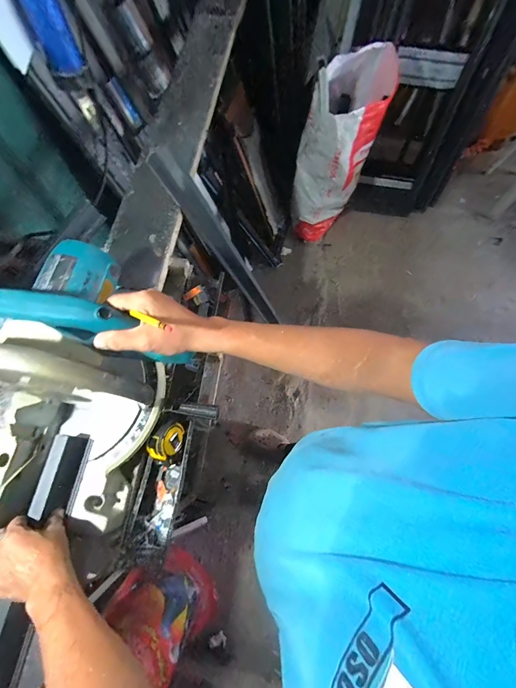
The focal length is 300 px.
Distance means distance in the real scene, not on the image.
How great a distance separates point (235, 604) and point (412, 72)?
2.513m

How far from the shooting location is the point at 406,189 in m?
1.911

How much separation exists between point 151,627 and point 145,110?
1626mm

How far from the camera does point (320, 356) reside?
36.6 centimetres

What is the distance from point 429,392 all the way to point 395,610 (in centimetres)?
18.1

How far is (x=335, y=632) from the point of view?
8.62 inches

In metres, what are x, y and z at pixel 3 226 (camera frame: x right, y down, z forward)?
(-0.669, -0.309, 0.784)

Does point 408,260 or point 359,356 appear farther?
point 408,260

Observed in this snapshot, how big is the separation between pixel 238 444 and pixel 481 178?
2309mm

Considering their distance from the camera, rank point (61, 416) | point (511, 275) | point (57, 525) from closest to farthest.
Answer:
1. point (57, 525)
2. point (61, 416)
3. point (511, 275)

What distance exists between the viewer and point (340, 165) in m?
1.311

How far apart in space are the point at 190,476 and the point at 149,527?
764mm

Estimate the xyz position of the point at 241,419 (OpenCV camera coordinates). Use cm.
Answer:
(-7.8, 36.1, 141.6)

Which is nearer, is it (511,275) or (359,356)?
(359,356)

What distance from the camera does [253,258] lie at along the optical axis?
161.6cm

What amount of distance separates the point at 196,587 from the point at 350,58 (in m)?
1.955

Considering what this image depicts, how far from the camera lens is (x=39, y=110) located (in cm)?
81.1

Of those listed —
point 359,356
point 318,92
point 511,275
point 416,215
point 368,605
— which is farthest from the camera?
point 416,215

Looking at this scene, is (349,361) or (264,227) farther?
(264,227)

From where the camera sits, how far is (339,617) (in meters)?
0.223

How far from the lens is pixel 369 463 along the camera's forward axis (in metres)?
0.315

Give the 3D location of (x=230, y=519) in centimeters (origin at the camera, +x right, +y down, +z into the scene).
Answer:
(-11.9, 76.7, 130.5)

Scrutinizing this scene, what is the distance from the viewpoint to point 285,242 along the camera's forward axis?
5.579 ft
